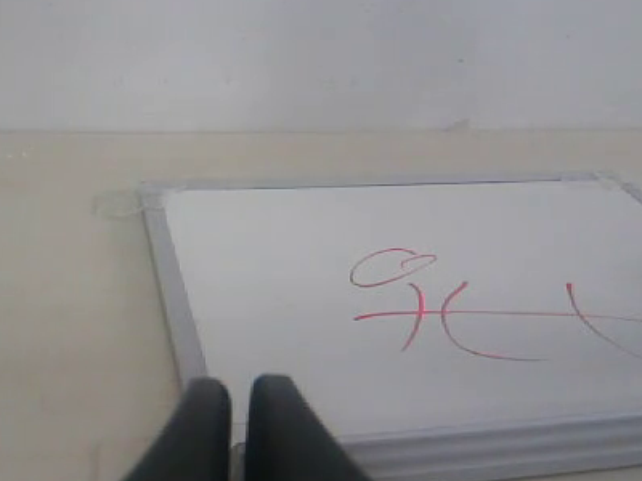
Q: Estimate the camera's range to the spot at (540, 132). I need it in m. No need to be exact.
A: 0.78
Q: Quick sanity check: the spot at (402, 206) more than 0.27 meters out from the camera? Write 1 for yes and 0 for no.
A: 1
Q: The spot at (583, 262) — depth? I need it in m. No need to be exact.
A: 0.54
